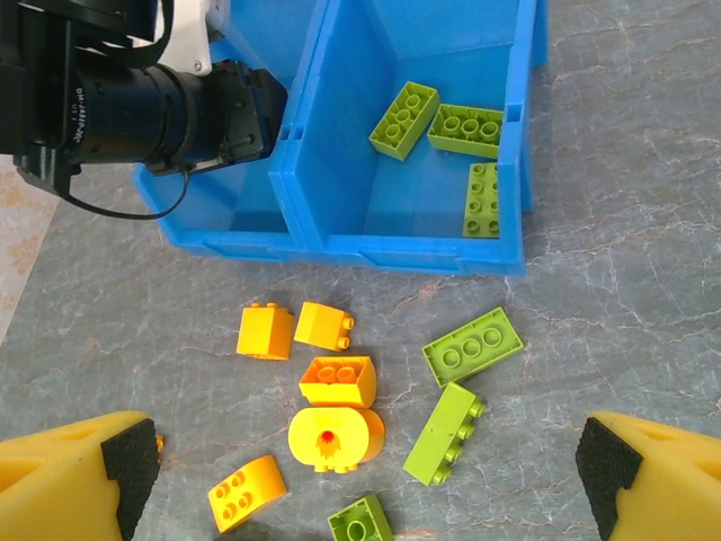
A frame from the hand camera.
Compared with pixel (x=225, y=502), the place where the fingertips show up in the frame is higher.
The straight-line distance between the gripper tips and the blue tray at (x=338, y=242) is 24.1 cm.
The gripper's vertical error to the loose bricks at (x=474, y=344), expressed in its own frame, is 11.3 cm down.
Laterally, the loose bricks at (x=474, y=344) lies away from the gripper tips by 7.7 cm right.
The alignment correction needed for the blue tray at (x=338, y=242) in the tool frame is 2.0 cm left and 5.5 cm down.
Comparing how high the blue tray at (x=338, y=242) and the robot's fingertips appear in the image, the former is higher.
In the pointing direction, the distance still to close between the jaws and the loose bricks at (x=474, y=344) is 18.7 cm.
